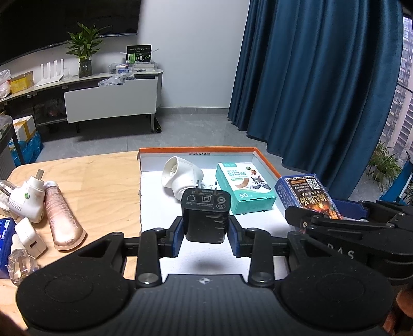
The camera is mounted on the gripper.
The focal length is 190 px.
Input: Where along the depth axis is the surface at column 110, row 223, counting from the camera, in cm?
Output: Roughly 24.7 centimetres.
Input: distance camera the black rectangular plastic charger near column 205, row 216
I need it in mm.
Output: Depth: 133 millimetres.
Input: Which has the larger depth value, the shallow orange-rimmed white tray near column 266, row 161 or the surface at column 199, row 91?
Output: Probably the surface at column 199, row 91.
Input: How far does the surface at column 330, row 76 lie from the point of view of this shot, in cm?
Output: 81.2 centimetres or so.
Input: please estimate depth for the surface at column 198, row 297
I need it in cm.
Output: It's roughly 5.2 centimetres from the lens.
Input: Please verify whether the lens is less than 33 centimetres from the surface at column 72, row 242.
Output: Yes.
